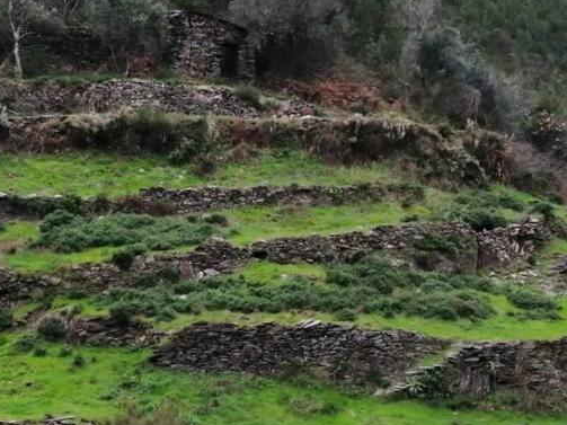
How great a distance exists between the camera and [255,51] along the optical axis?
38.0 meters

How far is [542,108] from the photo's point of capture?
45325mm

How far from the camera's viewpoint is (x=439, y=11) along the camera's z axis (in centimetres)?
5571

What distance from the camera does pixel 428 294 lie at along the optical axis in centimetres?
2327

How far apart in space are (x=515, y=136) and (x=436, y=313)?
69.6 feet

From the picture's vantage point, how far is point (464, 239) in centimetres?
2776

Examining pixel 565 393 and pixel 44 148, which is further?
pixel 44 148

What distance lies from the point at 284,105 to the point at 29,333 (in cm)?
1546

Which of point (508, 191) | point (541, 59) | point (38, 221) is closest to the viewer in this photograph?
point (38, 221)

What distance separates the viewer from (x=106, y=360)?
2092 centimetres

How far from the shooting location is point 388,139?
32310 millimetres

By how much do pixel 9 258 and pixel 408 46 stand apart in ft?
69.3

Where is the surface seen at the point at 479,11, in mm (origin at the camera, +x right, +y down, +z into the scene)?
(13653, -13962, 66984)

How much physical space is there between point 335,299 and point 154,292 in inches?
168

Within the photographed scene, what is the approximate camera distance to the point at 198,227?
25.9 meters

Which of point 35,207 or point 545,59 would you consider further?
point 545,59

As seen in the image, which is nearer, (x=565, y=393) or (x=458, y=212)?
(x=565, y=393)

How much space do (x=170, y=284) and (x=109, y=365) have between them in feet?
10.8

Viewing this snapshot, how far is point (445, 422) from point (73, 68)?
2308cm

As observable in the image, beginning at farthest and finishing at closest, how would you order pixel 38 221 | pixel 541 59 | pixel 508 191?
pixel 541 59, pixel 508 191, pixel 38 221

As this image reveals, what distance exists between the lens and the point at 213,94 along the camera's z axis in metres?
34.3

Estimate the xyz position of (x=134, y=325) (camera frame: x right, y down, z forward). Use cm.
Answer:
(-336, 255, 2159)

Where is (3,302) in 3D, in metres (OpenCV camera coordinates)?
(-6.86, 2.21, 23.45)
